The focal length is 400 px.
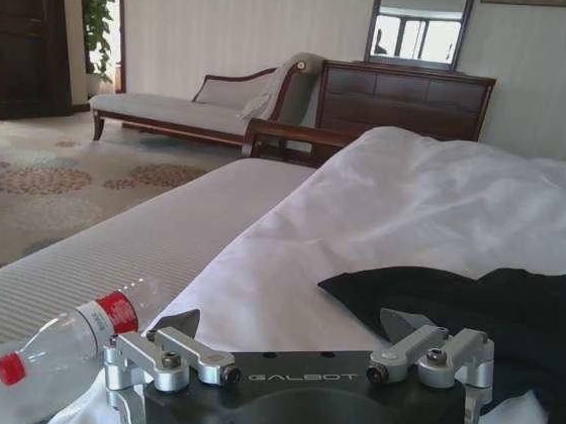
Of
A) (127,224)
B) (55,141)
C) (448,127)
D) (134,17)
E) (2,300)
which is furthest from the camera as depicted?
(134,17)

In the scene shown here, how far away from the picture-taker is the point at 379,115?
2.937m

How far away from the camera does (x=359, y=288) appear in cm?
32.7

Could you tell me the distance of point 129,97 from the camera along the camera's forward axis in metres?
3.455

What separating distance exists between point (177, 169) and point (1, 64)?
7.356ft

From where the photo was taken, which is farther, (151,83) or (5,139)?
(151,83)

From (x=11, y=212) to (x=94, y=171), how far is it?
31.72 inches

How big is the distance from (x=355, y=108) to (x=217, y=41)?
151.9cm

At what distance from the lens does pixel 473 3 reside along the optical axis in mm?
2968

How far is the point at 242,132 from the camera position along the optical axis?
9.866ft

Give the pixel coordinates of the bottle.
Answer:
[41,357]

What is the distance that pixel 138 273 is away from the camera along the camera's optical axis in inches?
27.23

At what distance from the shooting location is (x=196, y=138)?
329.3 cm

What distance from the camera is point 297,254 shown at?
0.374 m

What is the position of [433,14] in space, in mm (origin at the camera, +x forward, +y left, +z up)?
(3058, -1121, 1478)

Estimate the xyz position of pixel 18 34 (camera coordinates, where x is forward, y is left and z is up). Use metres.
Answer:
(3.734, 2.510, 1.686)

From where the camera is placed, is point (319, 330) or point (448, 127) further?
point (448, 127)

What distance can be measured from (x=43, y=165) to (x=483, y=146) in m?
2.614
